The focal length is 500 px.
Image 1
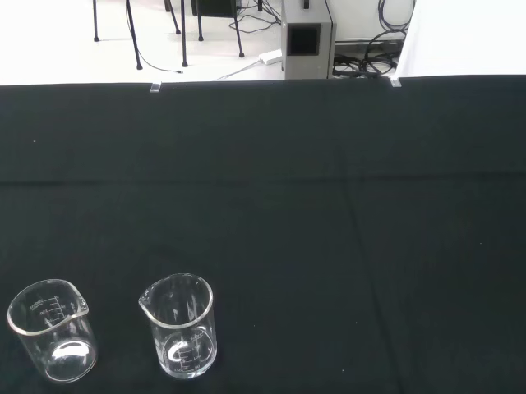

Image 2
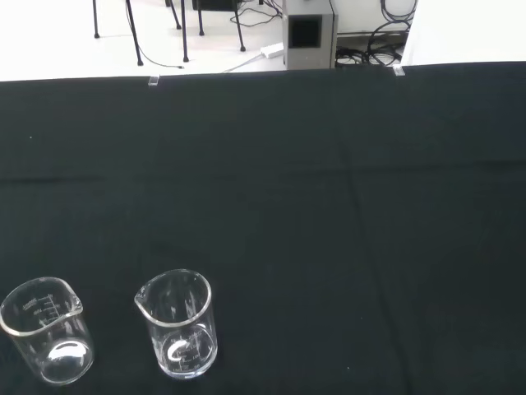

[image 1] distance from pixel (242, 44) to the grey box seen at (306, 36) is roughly 26 inches
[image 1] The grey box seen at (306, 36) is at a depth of 87 inches.
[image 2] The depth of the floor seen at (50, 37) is 108 inches.
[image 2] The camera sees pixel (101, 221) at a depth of 28 inches.
